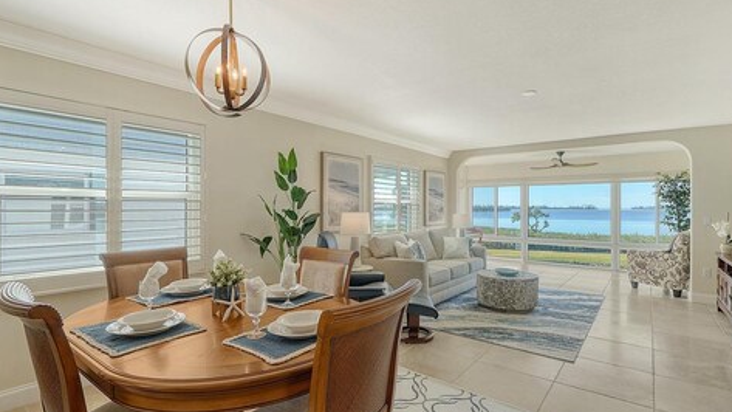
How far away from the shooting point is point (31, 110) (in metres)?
2.57

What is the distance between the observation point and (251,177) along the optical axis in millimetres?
3861

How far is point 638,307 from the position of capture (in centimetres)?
447

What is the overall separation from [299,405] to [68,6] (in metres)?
2.62

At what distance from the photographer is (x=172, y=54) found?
291 cm

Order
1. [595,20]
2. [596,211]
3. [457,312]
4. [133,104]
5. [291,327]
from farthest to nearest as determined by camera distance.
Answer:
1. [596,211]
2. [457,312]
3. [133,104]
4. [595,20]
5. [291,327]

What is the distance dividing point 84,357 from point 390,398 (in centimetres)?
113

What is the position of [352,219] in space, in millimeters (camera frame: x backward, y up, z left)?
(-4320, -170, 149)

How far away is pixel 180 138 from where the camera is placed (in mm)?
3331

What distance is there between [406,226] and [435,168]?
147 cm

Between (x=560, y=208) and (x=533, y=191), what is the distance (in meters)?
0.71

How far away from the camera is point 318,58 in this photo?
113 inches

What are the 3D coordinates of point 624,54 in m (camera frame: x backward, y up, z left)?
(-2.62, 1.14, -1.98)

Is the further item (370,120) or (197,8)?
(370,120)

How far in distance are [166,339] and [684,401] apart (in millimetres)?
3201

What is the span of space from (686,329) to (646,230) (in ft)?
13.1

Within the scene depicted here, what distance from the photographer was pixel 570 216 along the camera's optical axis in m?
7.64

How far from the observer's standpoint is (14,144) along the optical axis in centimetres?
250

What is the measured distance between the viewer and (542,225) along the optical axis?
7.98 metres

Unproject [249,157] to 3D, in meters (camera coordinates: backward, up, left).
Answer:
(-3.85, 0.51, 1.21)

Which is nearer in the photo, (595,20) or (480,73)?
(595,20)

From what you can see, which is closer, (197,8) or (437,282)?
(197,8)

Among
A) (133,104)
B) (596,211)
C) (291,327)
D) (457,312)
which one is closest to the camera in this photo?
(291,327)
